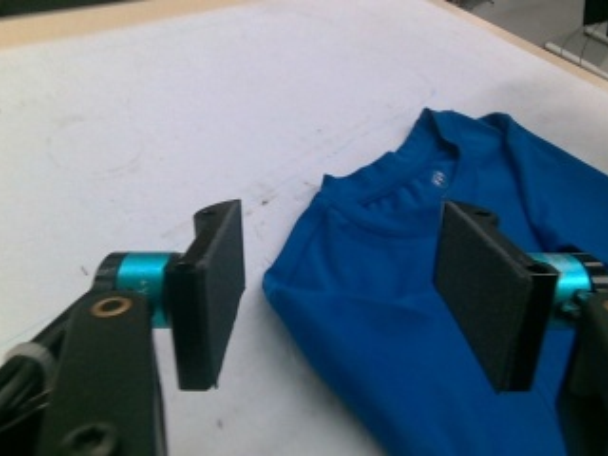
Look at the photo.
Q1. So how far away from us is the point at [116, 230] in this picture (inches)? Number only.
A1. 7.8

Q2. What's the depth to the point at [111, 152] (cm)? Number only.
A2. 23.1

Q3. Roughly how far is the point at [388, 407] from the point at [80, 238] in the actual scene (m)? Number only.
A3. 0.153

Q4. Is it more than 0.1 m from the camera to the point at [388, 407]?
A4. Yes.

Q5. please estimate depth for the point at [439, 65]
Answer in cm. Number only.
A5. 39.9

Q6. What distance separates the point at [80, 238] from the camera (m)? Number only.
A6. 0.190

